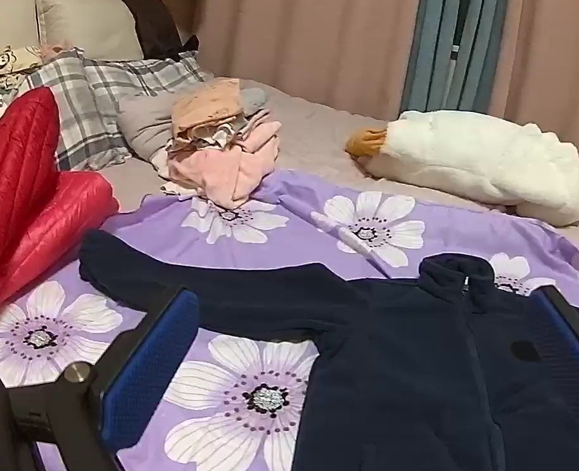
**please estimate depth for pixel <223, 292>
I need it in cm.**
54.6 cm.

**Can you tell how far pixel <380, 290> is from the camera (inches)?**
22.6 in.

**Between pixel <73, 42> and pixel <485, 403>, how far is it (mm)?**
1356 mm.

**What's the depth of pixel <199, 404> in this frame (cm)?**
38.6 cm.

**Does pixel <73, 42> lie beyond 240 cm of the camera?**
Nope.

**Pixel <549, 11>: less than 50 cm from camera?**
Nope.

